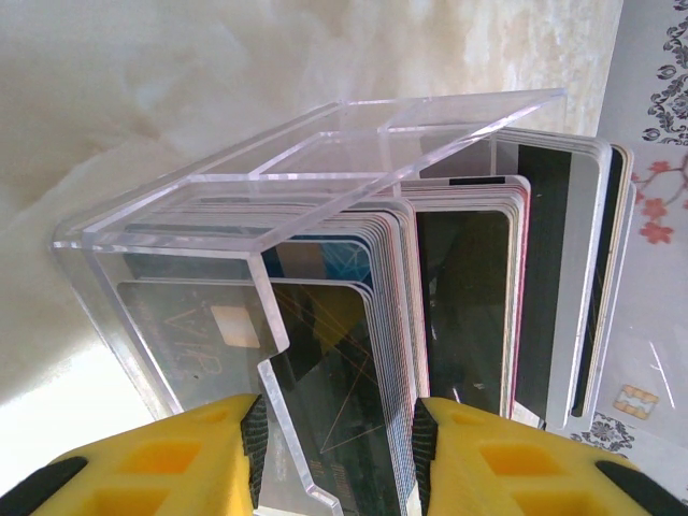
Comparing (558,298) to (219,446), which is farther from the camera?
(558,298)

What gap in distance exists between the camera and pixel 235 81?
11.0 centimetres

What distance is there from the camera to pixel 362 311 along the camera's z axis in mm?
76

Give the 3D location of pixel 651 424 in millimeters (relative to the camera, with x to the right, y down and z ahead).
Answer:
(392, 202, 520)

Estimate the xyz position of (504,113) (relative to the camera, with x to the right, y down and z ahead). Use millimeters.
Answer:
(42, -37, 105)

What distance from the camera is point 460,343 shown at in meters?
0.108

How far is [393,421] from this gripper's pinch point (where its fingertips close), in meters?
0.013

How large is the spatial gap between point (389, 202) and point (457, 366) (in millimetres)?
54

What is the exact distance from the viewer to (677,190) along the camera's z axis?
43.6 centimetres

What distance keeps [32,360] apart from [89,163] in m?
0.044

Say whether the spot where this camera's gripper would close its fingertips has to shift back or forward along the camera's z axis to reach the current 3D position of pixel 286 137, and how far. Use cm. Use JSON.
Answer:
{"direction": "forward", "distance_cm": 2.7}

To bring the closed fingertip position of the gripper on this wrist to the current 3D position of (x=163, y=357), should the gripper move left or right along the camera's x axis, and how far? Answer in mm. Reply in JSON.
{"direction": "left", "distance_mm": 42}

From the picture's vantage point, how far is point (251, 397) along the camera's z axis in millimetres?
87

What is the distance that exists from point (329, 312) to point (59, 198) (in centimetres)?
6.0

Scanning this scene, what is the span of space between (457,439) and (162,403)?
0.079m

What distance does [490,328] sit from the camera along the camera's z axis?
0.344 feet

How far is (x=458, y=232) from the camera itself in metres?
0.092

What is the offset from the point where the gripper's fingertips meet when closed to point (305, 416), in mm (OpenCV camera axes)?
(-8, 1, 2)

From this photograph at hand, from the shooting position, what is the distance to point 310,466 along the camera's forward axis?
105 mm

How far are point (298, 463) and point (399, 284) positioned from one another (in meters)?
0.053

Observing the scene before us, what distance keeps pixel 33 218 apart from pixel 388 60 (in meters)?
0.124

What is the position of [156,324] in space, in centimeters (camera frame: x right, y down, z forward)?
(-4.0, 1.4, 9.3)

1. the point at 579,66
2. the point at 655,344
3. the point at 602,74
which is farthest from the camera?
the point at 655,344

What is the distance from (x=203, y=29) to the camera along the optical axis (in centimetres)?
10.0

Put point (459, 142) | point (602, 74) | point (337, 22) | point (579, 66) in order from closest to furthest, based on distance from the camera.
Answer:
point (459, 142) < point (337, 22) < point (579, 66) < point (602, 74)

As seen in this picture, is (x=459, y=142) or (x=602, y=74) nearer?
(x=459, y=142)

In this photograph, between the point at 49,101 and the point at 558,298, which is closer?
the point at 49,101
